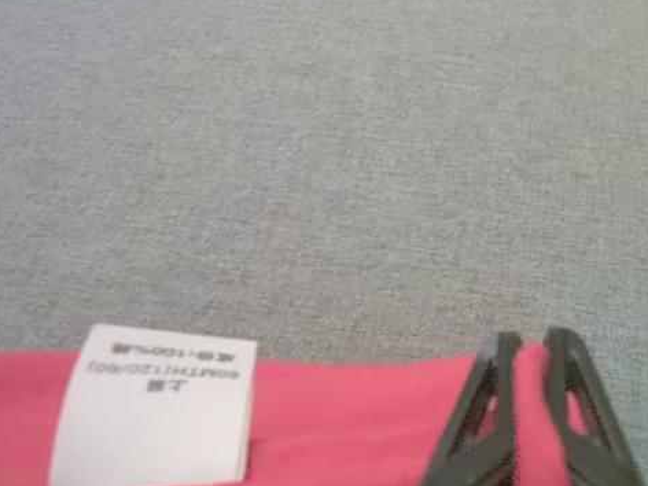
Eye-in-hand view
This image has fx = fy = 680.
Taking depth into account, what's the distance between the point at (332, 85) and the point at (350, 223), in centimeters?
Around 6.7 cm.

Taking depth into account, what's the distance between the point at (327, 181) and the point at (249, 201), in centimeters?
Around 2.4 cm.

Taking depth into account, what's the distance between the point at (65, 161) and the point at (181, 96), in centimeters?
Around 4.3 cm.

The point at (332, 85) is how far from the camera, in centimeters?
The point at (332, 85) sits about 25.7 cm away.

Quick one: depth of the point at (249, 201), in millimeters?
Somewhere near 226 mm.

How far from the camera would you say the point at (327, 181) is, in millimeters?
Approximately 225 mm.

